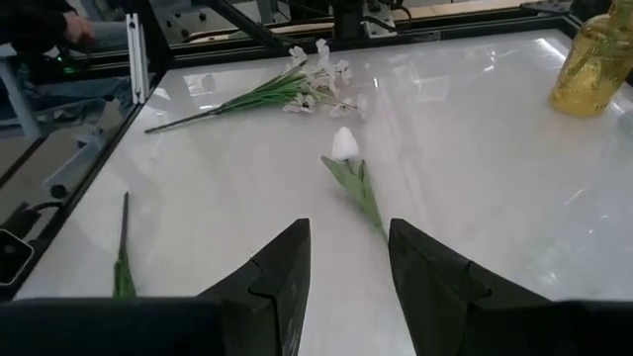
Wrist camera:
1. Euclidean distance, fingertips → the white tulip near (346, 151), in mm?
258 mm
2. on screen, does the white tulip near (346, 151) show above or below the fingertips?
above
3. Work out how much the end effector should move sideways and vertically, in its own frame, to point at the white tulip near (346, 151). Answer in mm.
18 mm to the right, 42 mm down
